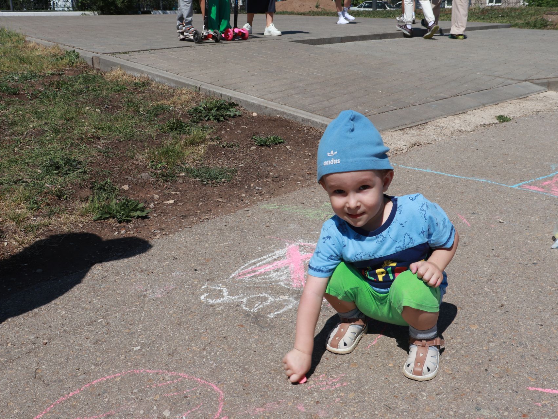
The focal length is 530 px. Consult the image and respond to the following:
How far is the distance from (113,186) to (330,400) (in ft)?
8.77

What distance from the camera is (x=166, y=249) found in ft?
10.9

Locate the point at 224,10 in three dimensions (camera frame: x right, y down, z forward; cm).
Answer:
(-98, -359, 958)

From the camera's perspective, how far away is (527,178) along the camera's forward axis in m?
4.33

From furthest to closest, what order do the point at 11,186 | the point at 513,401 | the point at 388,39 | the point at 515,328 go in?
the point at 388,39, the point at 11,186, the point at 515,328, the point at 513,401

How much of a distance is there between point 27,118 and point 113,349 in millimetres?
3742

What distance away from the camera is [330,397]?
83.3 inches

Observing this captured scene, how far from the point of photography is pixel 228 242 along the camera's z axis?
3403mm

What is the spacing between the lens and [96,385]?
2.20 metres

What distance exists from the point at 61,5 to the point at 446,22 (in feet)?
49.3

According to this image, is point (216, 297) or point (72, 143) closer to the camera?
point (216, 297)

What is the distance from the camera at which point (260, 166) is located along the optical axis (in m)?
4.72

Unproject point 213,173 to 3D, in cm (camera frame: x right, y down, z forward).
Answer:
(-55, -30, 444)

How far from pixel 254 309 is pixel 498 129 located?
13.4 ft

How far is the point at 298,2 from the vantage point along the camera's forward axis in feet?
88.1

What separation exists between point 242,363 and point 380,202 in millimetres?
927

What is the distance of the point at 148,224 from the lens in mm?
3691

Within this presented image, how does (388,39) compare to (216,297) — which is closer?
(216,297)

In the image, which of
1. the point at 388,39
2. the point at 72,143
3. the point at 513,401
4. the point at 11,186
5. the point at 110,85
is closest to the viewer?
the point at 513,401

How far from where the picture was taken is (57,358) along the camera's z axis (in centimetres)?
237

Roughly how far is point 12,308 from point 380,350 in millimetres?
1893

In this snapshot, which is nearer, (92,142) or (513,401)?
(513,401)

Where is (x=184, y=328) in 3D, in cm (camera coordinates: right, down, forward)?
(-45, 57, 256)
